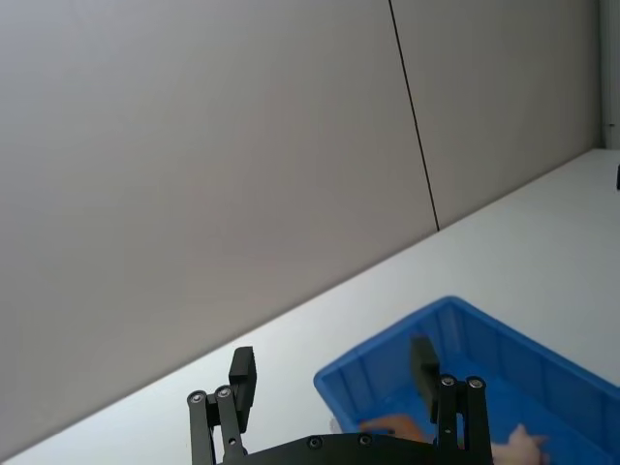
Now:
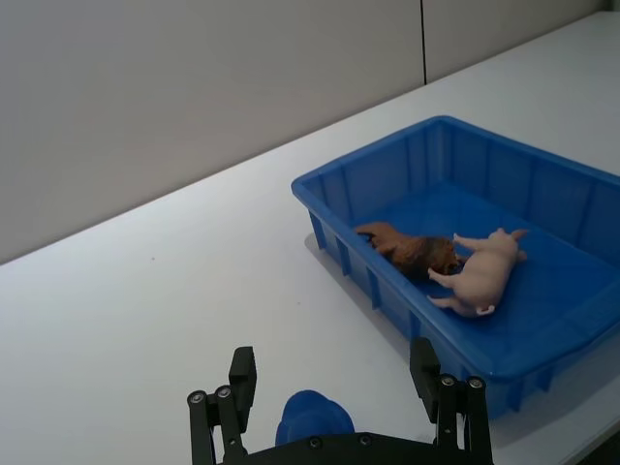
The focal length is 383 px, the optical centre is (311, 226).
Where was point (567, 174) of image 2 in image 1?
[576, 380]
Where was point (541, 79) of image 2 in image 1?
[547, 226]
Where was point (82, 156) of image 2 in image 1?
[125, 331]
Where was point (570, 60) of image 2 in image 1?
[573, 203]
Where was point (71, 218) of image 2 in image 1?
[111, 388]
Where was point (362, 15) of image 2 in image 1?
[372, 182]
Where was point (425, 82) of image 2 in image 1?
[438, 228]
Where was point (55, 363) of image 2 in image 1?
out of view
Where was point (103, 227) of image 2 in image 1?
[139, 395]
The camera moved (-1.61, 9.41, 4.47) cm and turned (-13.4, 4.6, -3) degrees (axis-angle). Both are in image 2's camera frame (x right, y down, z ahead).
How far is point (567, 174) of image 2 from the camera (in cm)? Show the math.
Match in image 1: (576, 380)
Lens distortion: small
Without the rotation = (576, 380) rotated by (13.4, -4.6, 3) degrees = (513, 290)
Shift in y = 290 − 174 = 116 px
Pixels from centre = 290 − 226 = 64 px
Depth = (focal length × move down − pixels from centre × move ahead) / shift = (383 × 9.41 − 64 × 4.47) / 116 = (3604.03 − 286.08) / 116 = 3317.95 / 116 = 28.6 cm
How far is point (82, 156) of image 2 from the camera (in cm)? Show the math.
Match in image 1: (125, 331)
Lens distortion: small
Without the rotation = (125, 331) rotated by (13.4, -4.6, 3) degrees = (89, 231)
Shift in y = 231 − 156 = 75 px
Pixels from centre = 231 − 226 = 5 px
Depth = (focal length × move down − pixels from centre × move ahead) / shift = (383 × 9.41 − 5 × 4.47) / 75 = (3604.03 − 22.35) / 75 = 3581.68 / 75 = 47.8 cm
